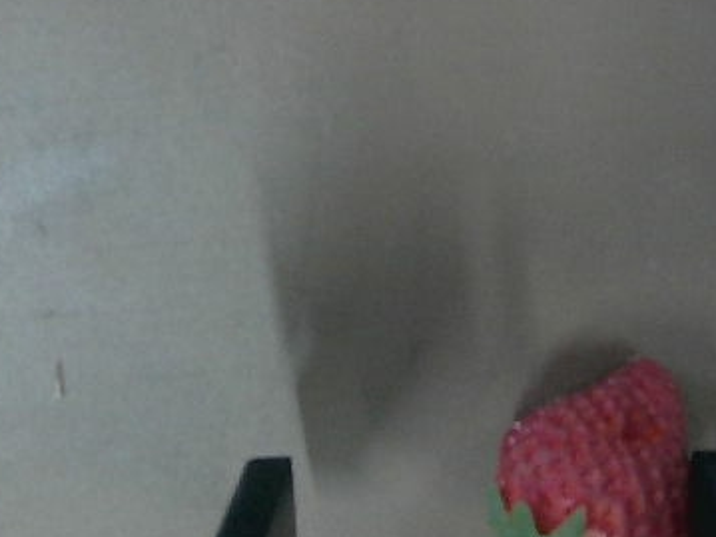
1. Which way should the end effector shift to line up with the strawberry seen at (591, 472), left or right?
Right, I think.
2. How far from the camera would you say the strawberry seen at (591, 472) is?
It's roughly 13.5cm from the lens.
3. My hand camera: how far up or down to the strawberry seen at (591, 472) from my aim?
The strawberry seen at (591, 472) is 1.5cm up.
